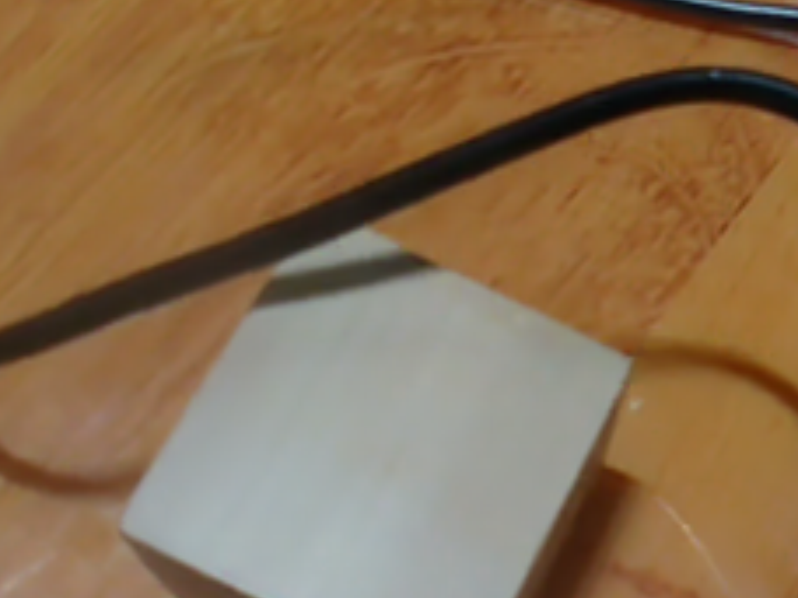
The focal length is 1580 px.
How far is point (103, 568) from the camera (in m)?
0.242
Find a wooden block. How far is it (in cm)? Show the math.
Position in the image: (358, 494)
Edges: (203, 384), (547, 556)
Apparent size = √((547 - 203)² + (556 - 384)²) = 385 px
True size ≈ 4.9 cm
Distance from the camera = focal length × true size / apparent size = 1580 × 4.9 / 385 = 20.1 cm
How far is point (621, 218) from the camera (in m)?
0.268
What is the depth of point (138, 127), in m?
0.266
